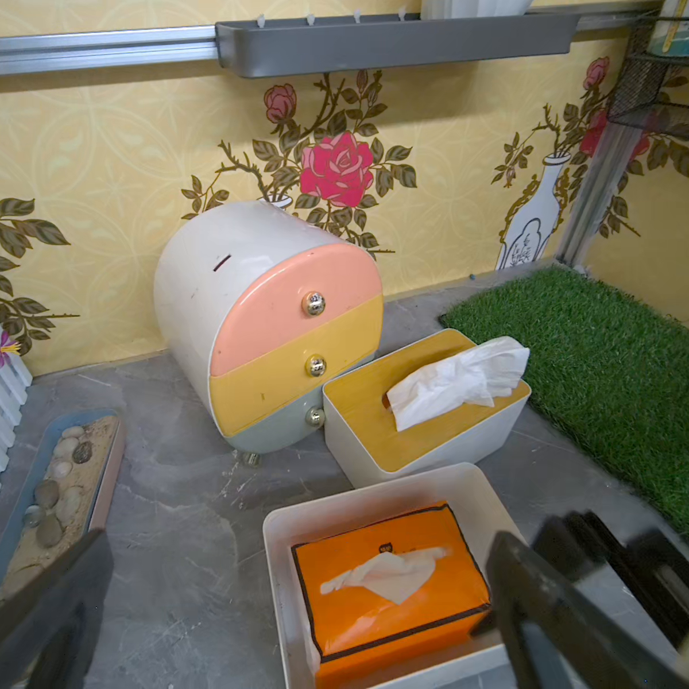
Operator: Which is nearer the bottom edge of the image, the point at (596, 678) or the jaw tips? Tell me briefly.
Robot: The point at (596, 678) is closer to the bottom edge than the jaw tips.
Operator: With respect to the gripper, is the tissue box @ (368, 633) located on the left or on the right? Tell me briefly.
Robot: For alignment with the tissue box @ (368, 633), the direction of travel is right.
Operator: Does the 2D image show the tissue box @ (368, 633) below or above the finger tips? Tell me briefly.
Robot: In the 2D image, the tissue box @ (368, 633) is below the finger tips.
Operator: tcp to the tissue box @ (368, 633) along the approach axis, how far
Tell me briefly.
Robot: The along-axis distance from the fingertips to the tissue box @ (368, 633) works out to 93 mm.
